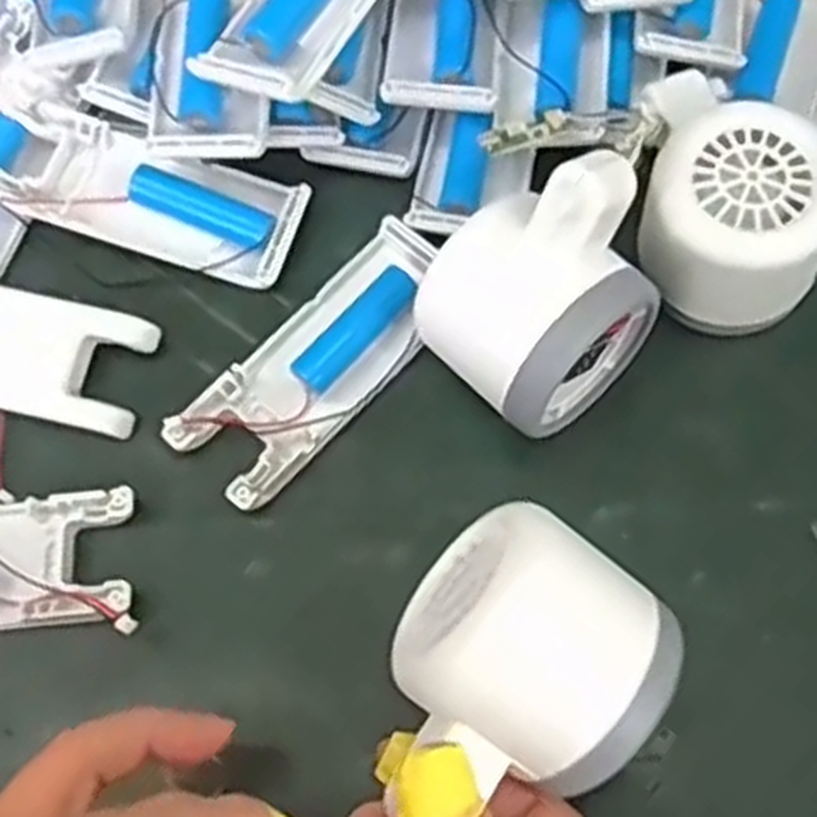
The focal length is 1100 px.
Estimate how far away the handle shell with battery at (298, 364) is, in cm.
35.9
